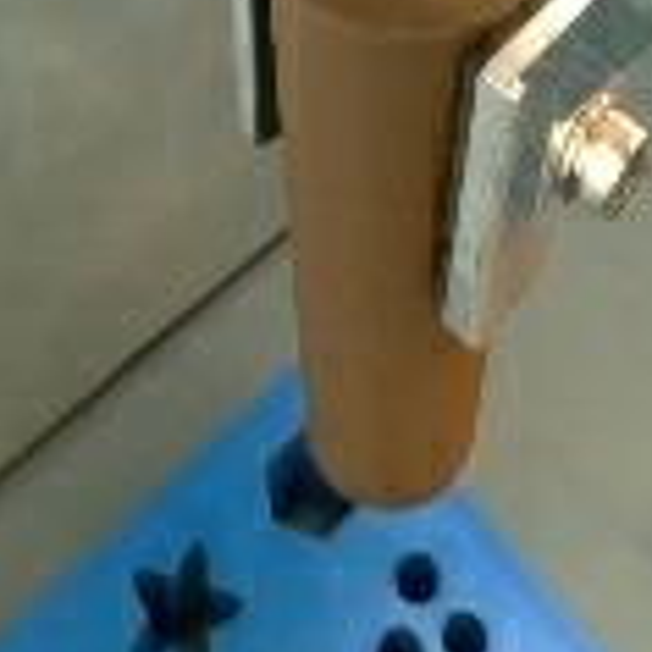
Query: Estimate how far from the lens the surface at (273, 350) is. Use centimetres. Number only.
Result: 47.5
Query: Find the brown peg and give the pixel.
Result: (389, 174)
